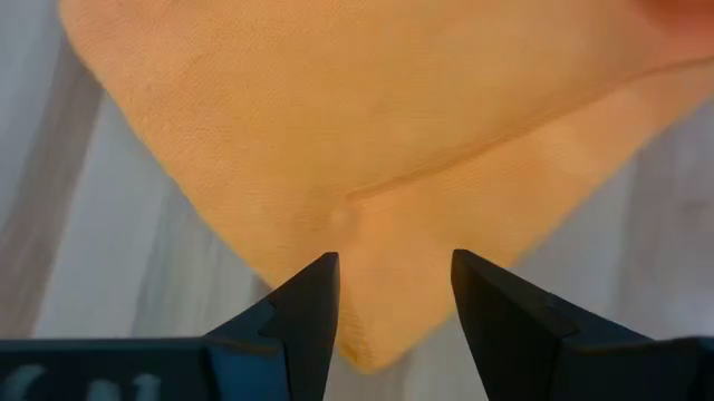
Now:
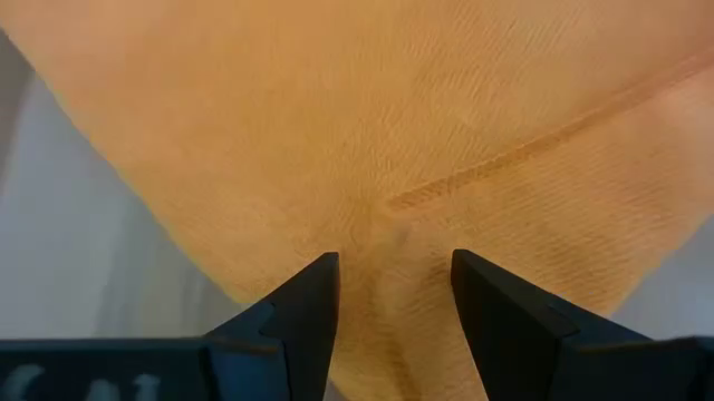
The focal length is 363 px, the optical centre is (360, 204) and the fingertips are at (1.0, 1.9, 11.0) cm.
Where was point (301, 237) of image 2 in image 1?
[284, 222]
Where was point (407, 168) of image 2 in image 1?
[361, 172]
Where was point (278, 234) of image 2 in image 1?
[269, 219]
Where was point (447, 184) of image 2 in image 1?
[387, 185]
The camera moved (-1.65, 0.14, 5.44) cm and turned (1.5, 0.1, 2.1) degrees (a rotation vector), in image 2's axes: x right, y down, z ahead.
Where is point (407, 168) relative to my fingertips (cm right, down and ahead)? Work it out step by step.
Match in image 1: (361, 172)
Lens distortion: small
Corrected for the turn = (361, 172) rotated by (-1.5, -0.1, -2.1) degrees = (359, 182)
Shift in x = 359 - 407 = -48 px
Pixels from centre = 359 - 360 = -1 px
Depth = (focal length × move right - pixels from centre × move ahead) / shift = (363 × (-1.65) - (-1) × 5.44) / (-48) = (-598.95 - (-5.44)) / (-48) = -593.51 / (-48) = 12.4 cm
Right of the camera = (x - centre x) × depth / focal length = (407 - 360) × 12.4 / 363 = 1.6 cm
Down from the camera = (y - centre y) × depth / focal length = (168 - 204) × 12.4 / 363 = -1.2 cm
Offset = (right, down, depth) - fingertips = (1.6, -1.2, 12.4) - (1.0, 1.9, 11.0) = (0.6, -3.1, 1.4) cm
Is that point where the fingertips would close? no
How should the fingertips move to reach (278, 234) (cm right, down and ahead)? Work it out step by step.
Match in image 1: (269, 219)
Lens distortion: small
Corrected for the turn = (269, 219) rotated by (-1.5, -0.1, -2.1) degrees = (269, 232)
Shift in x = 269 - 278 = -9 px, too small to triangulate
Depth ≈ 11.9 cm
Right of the camera = (x - centre x) × depth / focal length = (278 - 360) × 11.9 / 363 = -2.7 cm
Down from the camera = (y - centre y) × depth / focal length = (234 - 204) × 11.9 / 363 = 1.0 cm
Offset = (right, down, depth) - fingertips = (-2.7, 1.0, 11.9) - (1.0, 1.9, 11.0) = (-3.7, -0.9, 0.9) cm
Is that point where the fingertips would close? maybe
